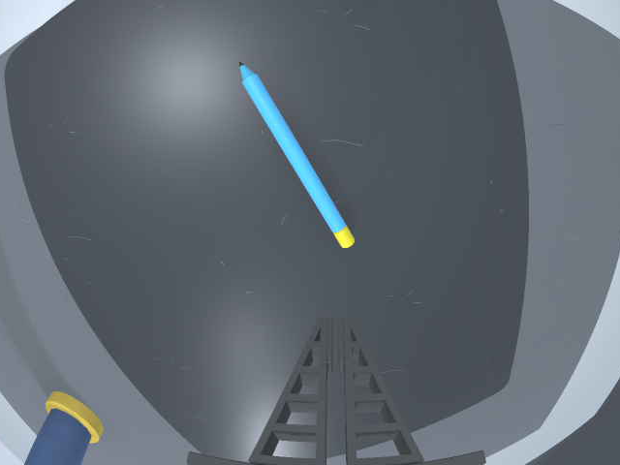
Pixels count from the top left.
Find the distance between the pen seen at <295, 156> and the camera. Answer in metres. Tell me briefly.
The pen seen at <295, 156> has a depth from the camera of 0.177 meters.

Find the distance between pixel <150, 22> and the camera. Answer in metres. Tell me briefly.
Pixel <150, 22> has a depth from the camera of 0.145 meters.

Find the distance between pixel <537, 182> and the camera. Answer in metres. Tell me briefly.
Pixel <537, 182> has a depth from the camera of 0.212 meters.

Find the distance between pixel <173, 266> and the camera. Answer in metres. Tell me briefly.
Pixel <173, 266> has a depth from the camera of 0.205 meters.

